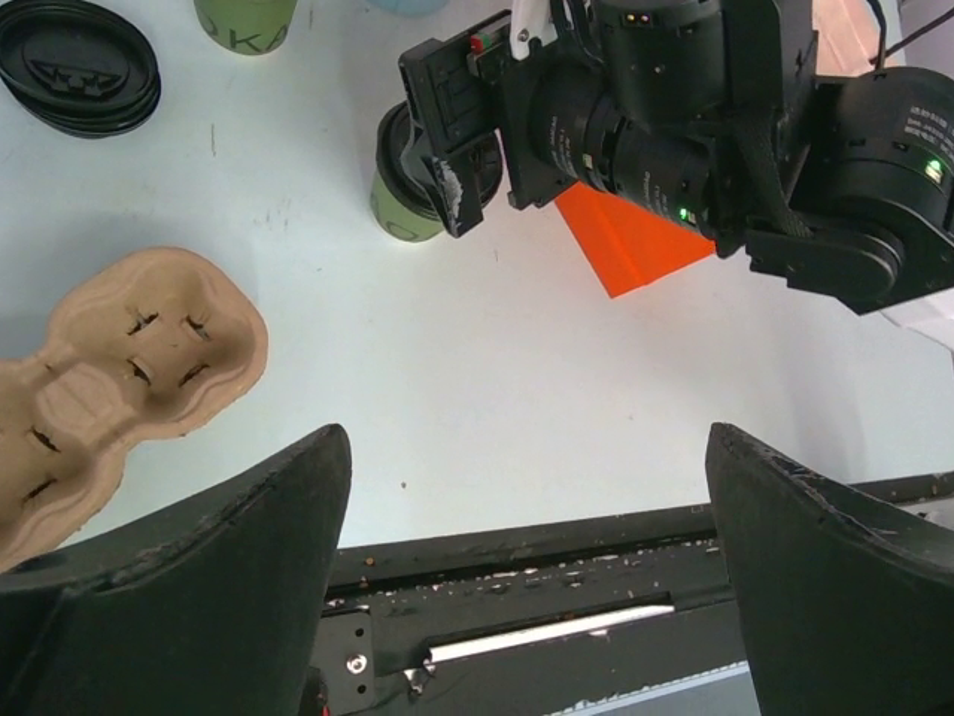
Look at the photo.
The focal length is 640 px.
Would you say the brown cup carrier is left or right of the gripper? left
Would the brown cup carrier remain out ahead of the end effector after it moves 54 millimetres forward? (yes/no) yes
